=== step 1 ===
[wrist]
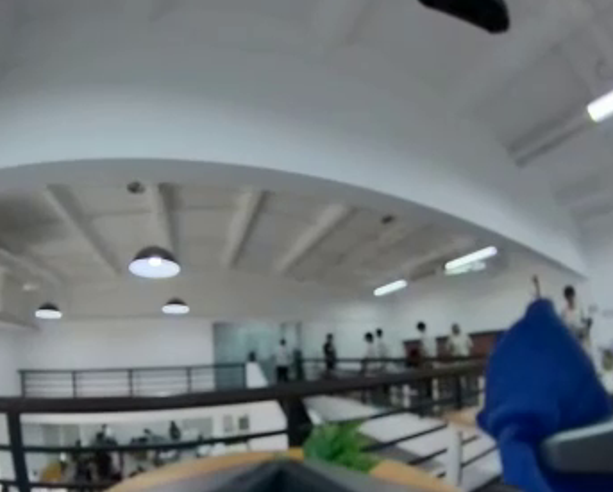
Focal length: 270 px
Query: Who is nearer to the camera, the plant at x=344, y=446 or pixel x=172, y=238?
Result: the plant at x=344, y=446
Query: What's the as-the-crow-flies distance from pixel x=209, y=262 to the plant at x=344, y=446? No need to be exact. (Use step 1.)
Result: about 5.4m
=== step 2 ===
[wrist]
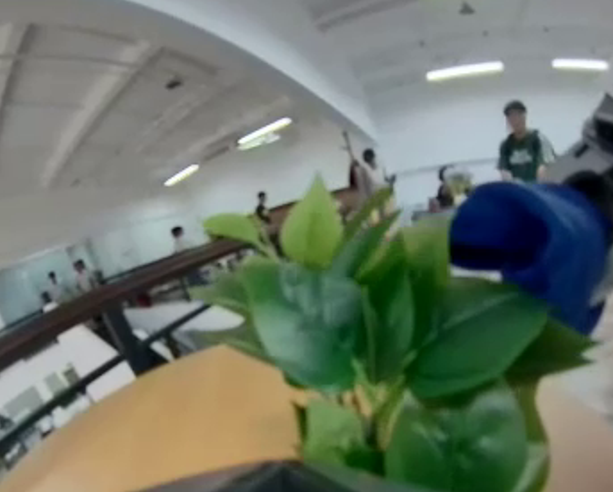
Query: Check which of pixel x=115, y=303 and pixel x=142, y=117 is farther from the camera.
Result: pixel x=142, y=117
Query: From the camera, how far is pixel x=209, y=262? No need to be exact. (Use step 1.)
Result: about 5.4m
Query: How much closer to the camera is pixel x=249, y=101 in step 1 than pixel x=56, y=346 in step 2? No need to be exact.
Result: 1.2m
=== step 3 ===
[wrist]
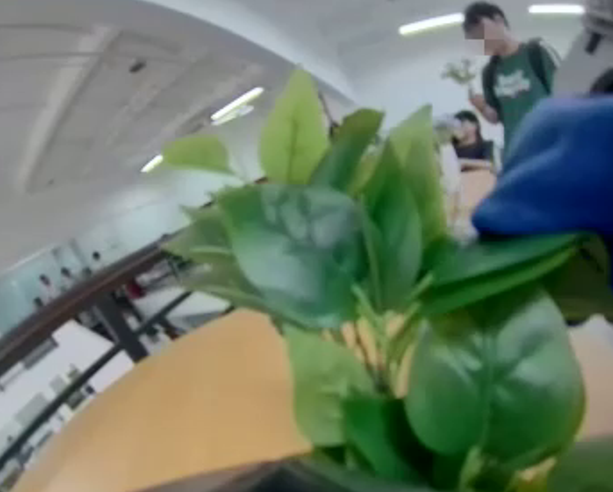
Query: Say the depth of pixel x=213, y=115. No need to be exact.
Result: about 4.5m
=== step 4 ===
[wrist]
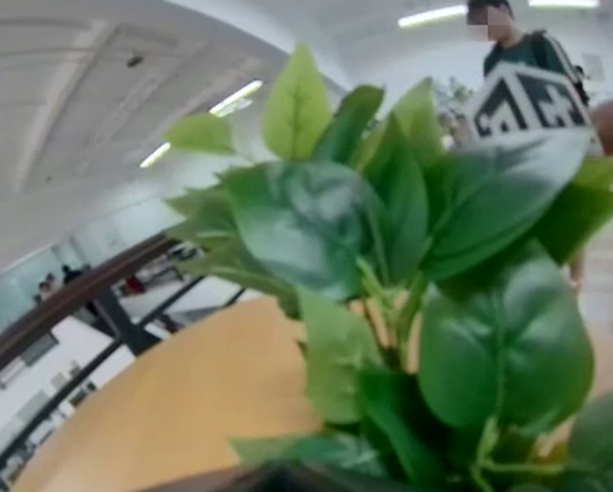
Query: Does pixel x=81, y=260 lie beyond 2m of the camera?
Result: yes
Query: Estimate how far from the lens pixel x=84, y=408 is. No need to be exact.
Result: about 0.4m
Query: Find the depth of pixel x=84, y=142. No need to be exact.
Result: about 3.5m
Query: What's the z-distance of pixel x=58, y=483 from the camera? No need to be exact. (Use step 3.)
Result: about 0.2m
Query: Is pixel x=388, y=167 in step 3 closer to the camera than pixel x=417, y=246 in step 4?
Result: no
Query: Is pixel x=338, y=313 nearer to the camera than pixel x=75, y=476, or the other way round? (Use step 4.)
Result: pixel x=338, y=313
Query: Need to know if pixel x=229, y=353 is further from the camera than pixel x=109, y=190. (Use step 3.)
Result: no
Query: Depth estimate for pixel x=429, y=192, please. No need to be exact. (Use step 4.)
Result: about 0.1m
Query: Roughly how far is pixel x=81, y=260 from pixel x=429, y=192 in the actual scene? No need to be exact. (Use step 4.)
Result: about 5.5m
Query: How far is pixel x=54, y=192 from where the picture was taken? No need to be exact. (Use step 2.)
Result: about 3.6m
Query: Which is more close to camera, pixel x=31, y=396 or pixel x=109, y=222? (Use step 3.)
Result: pixel x=31, y=396
